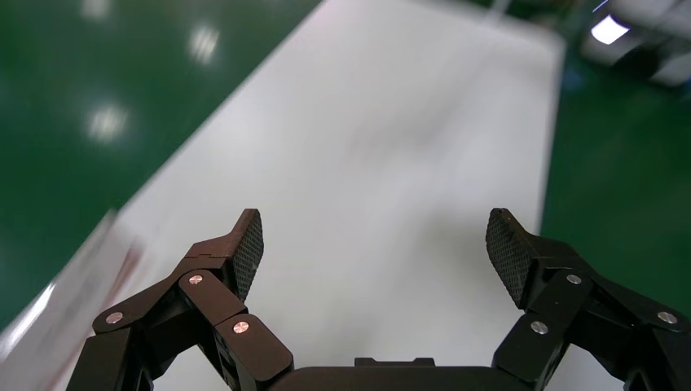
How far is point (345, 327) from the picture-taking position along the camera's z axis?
36.8 centimetres

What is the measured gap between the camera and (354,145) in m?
0.485

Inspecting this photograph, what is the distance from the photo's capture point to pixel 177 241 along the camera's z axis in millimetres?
391

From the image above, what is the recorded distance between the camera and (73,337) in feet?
1.031

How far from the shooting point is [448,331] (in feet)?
1.223

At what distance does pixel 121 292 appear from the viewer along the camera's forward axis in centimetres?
35.3

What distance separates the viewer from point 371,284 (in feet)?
1.292

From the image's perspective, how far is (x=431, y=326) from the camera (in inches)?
14.77
